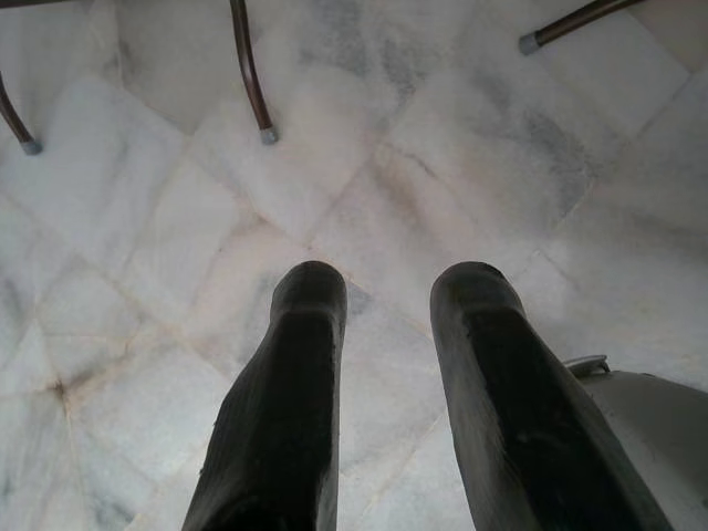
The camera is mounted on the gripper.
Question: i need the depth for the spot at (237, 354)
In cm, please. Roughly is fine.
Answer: 72 cm.

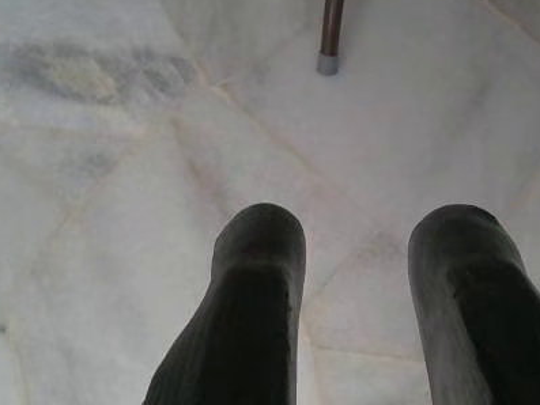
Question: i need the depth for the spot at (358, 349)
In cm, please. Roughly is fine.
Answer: 64 cm.

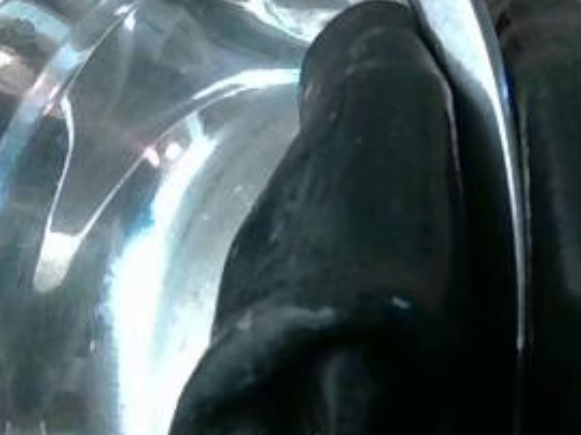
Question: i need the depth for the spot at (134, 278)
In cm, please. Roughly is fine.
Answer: 18 cm.

